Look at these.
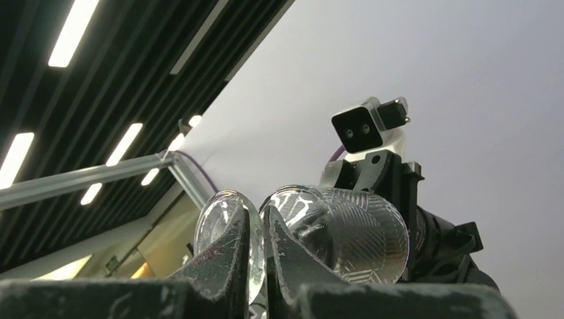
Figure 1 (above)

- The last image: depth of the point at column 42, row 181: 64.5 cm
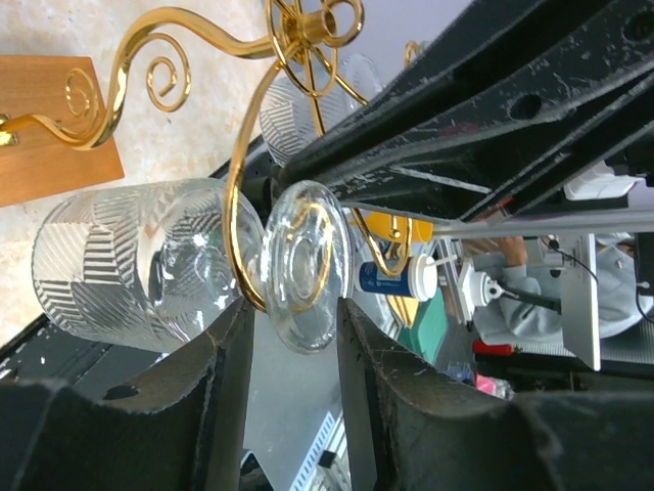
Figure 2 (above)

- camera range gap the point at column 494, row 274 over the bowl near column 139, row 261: 141.6 cm
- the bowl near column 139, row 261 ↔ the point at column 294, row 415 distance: 63.2 cm
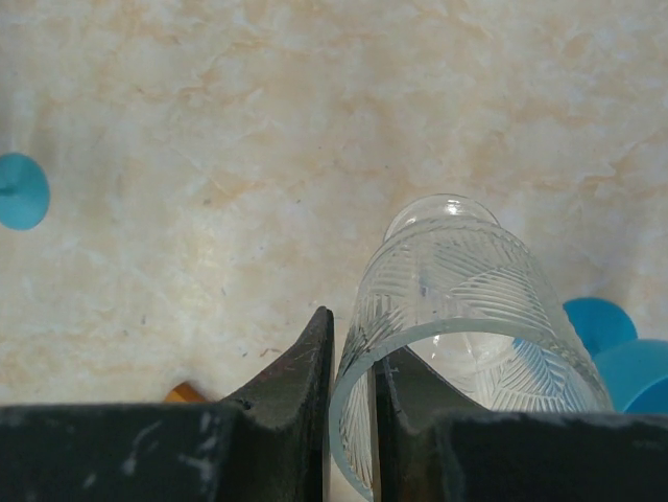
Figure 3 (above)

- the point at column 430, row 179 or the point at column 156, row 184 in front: The point at column 430, row 179
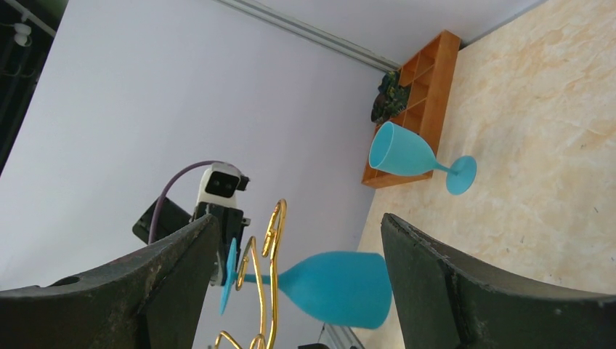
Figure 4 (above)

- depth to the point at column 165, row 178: 83.6 cm
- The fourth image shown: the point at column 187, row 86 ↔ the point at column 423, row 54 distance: 62.7 cm
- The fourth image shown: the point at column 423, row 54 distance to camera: 79.1 cm
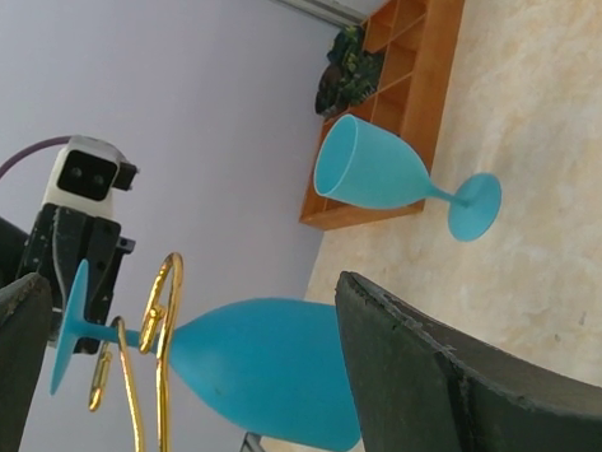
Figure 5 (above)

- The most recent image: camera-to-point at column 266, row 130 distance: 92.8 cm
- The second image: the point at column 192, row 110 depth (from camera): 55.1 cm
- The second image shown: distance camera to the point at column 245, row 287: 13.3 cm
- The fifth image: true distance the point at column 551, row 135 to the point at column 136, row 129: 58.0 cm
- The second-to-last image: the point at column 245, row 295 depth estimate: 87.0 cm
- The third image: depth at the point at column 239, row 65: 39.7 cm
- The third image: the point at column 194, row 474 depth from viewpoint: 3.1 cm
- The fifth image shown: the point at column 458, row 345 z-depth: 10.1 cm
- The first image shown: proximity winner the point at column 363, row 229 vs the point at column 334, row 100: The point at column 363, row 229
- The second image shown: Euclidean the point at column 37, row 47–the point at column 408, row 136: 40.6 cm
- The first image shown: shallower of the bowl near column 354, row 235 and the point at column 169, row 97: The bowl near column 354, row 235
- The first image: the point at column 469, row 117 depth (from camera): 61.5 cm
